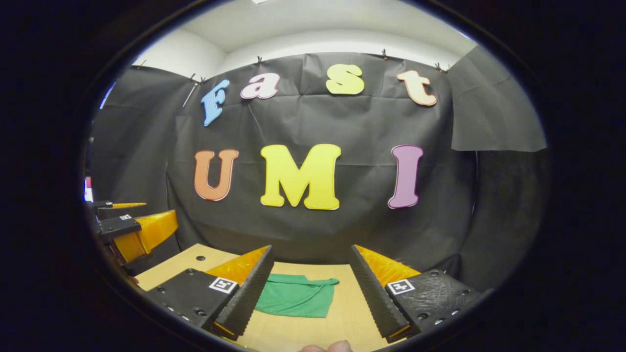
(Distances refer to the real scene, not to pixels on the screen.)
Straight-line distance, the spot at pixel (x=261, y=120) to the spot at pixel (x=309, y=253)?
Around 30.7 inches, point to point.

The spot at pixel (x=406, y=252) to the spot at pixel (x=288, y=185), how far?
About 28.2 inches, straight-line.

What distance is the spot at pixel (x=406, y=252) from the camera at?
I'd estimate 24.9 inches.

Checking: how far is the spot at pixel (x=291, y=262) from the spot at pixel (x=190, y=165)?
About 33.1 inches, straight-line.

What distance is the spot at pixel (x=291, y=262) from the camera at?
27.1 inches from the camera.

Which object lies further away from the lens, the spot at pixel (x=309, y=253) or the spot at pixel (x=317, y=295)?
My answer is the spot at pixel (x=309, y=253).

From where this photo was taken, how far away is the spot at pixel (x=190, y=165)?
That's 28.1 inches.

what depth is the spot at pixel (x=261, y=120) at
The camera is 27.8 inches from the spot at pixel (x=261, y=120).

